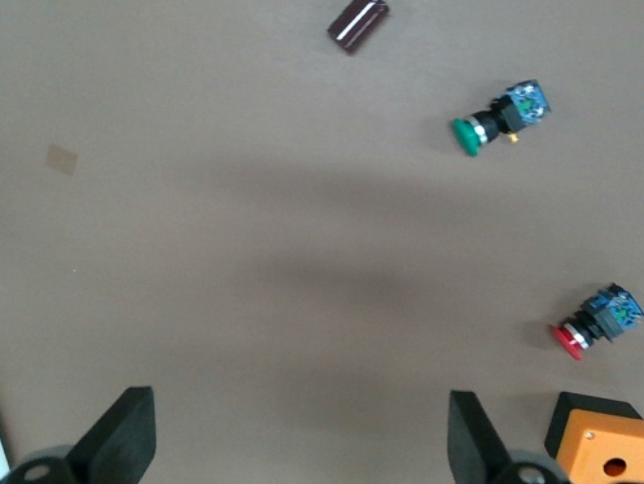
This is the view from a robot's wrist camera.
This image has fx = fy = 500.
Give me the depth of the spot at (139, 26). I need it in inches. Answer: 18.1 inches
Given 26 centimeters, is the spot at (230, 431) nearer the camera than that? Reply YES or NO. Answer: NO
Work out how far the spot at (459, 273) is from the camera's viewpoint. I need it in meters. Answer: 0.499 meters
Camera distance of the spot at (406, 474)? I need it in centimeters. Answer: 56.9 centimeters
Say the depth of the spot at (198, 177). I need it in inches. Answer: 19.5 inches
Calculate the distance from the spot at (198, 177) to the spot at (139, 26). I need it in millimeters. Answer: 149 millimeters
